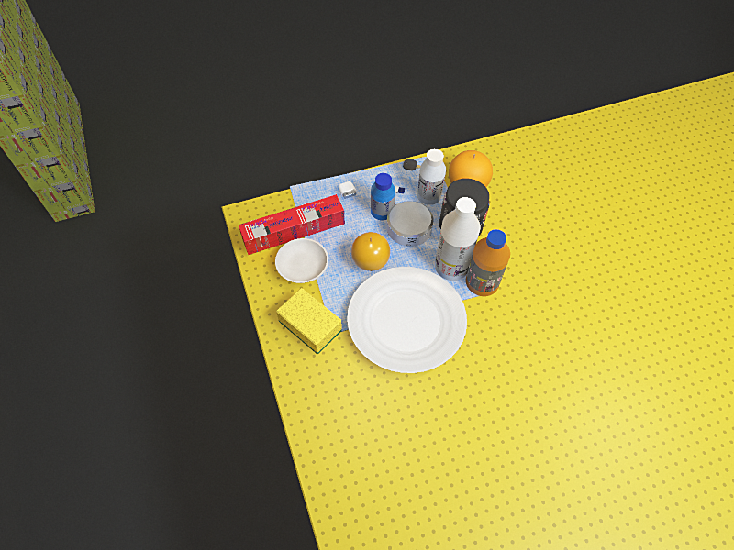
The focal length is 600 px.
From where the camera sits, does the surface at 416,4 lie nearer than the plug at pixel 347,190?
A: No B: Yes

A

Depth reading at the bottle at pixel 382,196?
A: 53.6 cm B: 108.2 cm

B

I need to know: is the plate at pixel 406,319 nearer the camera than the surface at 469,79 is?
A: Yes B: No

A

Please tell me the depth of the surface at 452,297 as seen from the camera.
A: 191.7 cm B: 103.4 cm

B

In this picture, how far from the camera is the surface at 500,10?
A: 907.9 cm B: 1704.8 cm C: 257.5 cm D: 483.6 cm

C

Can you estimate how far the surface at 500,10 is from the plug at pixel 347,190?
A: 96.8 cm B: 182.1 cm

B

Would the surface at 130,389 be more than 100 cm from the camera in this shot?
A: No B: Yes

B

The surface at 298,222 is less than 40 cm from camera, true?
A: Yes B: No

B

